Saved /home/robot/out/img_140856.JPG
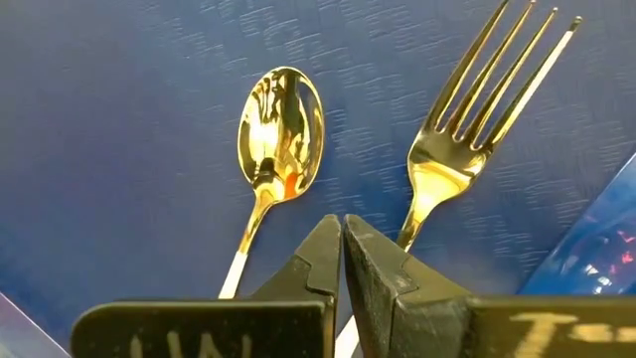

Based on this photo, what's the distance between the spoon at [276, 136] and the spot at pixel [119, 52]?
Around 96 mm
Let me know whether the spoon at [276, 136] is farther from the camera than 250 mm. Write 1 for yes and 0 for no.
0
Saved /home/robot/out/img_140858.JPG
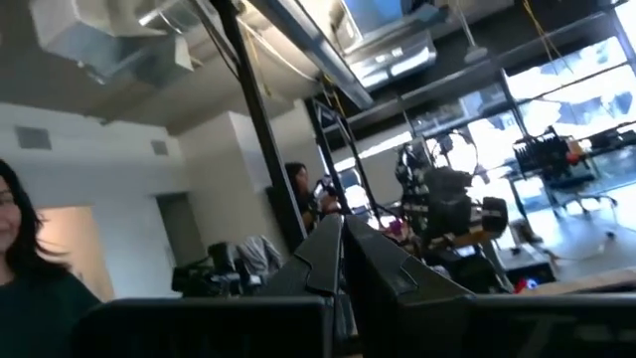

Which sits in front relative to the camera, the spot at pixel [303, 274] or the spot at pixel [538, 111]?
The spot at pixel [303, 274]
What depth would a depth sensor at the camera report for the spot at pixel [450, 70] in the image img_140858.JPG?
Around 3852 mm
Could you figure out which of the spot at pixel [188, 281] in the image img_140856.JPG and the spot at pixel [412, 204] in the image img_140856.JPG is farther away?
The spot at pixel [188, 281] in the image img_140856.JPG
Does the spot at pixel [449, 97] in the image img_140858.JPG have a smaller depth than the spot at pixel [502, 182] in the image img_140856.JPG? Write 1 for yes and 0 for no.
0
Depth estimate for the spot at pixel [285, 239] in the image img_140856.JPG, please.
Around 143 mm
